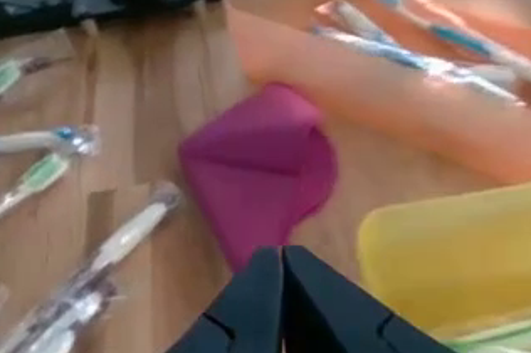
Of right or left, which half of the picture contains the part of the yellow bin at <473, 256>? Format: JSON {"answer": "right"}
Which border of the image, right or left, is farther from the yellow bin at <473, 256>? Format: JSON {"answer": "left"}
